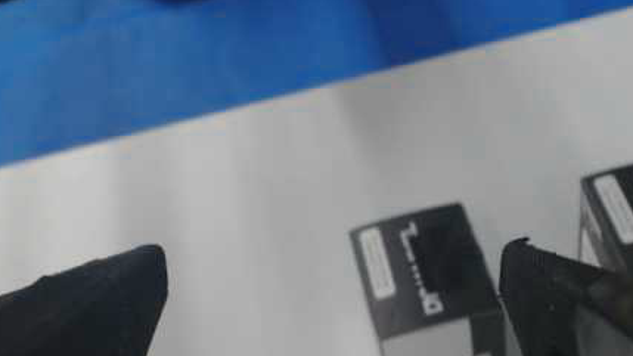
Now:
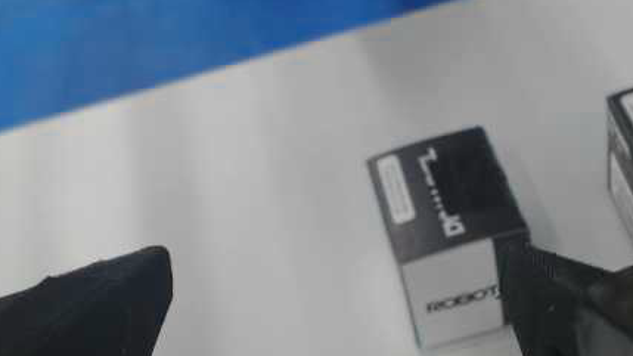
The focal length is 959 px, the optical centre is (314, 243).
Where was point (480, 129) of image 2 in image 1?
[459, 205]
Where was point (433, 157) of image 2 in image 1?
[413, 232]
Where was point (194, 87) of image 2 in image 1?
[176, 135]
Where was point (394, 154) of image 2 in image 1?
[376, 227]
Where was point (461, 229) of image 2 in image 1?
[439, 308]
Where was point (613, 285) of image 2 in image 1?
on the gripper
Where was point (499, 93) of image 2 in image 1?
[475, 157]
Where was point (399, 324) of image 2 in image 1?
out of view
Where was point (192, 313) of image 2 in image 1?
out of view
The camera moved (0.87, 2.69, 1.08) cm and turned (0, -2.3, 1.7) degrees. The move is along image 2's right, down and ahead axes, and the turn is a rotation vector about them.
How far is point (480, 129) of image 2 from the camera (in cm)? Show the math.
In image 1: (459, 205)
Lens distortion: small
Corrected for the turn = (459, 205) rotated by (0, 2.3, -1.7) degrees = (497, 200)
Parallax in y = 200 − 129 = 71 px
Pixels from centre = 200 − 243 = -43 px
Depth = (focal length × move down − pixels from centre × move ahead) ÷ parallax = (959 × 2.69 − (-43) × 1.08) ÷ 71 = (2579.71 − (-46.44)) ÷ 71 = 2626.15 ÷ 71 = 37.0 cm
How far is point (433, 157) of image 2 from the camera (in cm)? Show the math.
In image 1: (413, 232)
Lens distortion: small
Corrected for the turn = (413, 232) rotated by (0, 2.3, -1.7) degrees = (452, 228)
Parallax in y = 228 − 157 = 71 px
Pixels from centre = 228 − 243 = -15 px
Depth = (focal length × move down − pixels from centre × move ahead) ÷ parallax = (959 × 2.69 − (-15) × 1.08) ÷ 71 = (2579.71 − (-16.2)) ÷ 71 = 2595.91 ÷ 71 = 36.6 cm
